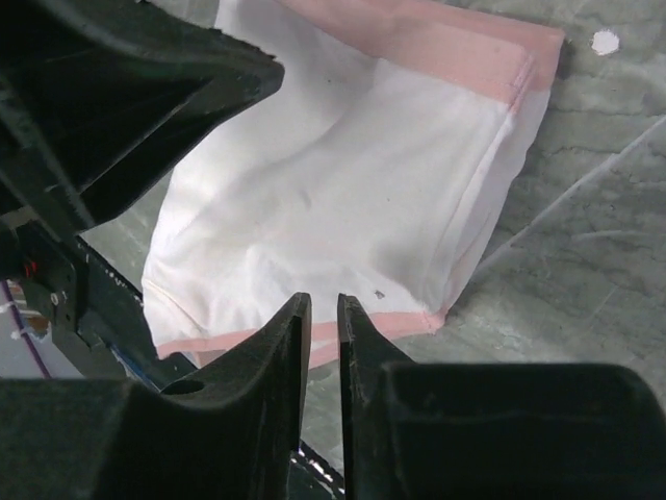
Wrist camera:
**Question:** does the point at 233,140 exceed 10 cm in distance from the camera
**Answer:** yes

**Question:** Depth estimate for the point at 118,365, please.
**Answer:** around 34.9 cm

**Question:** In this picture, how far from the camera is the point at 307,147?
**Answer:** around 18.7 cm

**Question:** i need the depth for the point at 162,88
**Answer:** around 11.7 cm

